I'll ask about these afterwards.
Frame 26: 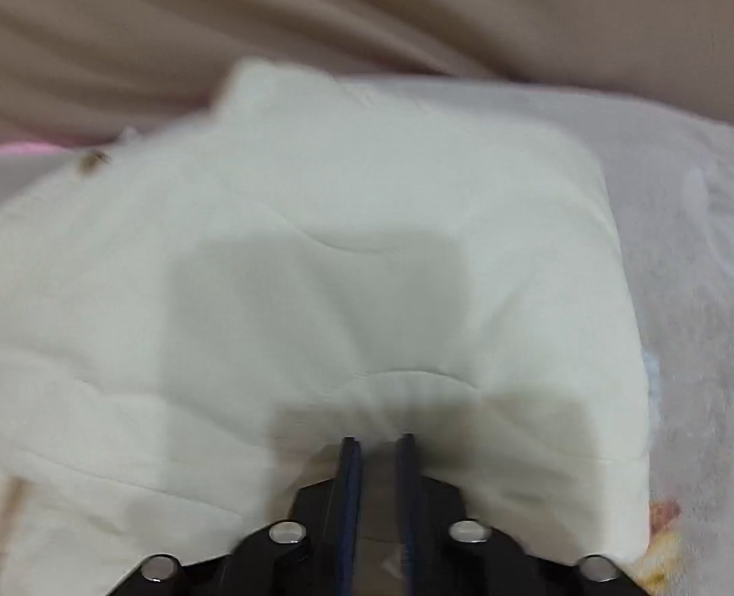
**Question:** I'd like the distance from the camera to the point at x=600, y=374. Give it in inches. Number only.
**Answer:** 4.6

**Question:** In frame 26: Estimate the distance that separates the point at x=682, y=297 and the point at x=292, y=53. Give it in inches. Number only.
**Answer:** 12.0

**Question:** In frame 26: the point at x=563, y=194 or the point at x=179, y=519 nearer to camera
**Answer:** point at x=179, y=519

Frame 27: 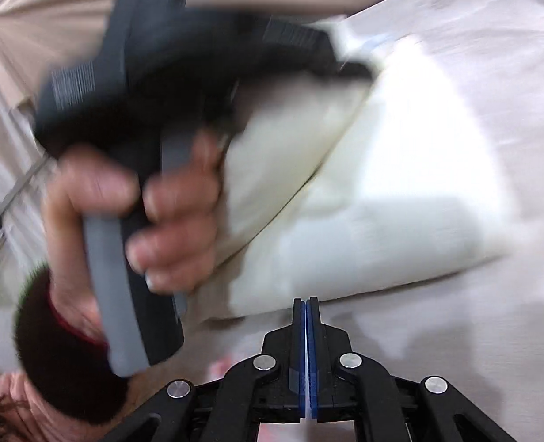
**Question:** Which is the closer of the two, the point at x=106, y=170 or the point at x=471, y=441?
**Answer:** point at x=471, y=441

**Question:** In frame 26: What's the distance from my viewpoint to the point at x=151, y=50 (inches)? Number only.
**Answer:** 10.7

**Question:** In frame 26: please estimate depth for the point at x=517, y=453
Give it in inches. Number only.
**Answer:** 4.5

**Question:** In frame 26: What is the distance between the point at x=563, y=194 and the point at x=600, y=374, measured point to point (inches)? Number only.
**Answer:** 3.1

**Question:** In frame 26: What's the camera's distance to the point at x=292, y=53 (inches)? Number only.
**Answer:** 11.2

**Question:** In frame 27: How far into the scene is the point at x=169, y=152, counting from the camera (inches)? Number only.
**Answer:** 4.3

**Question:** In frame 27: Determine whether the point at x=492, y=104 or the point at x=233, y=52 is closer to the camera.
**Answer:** point at x=233, y=52

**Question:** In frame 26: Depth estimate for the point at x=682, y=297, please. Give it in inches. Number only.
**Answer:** 6.1

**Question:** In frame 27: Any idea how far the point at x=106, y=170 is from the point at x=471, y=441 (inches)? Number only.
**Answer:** 5.7

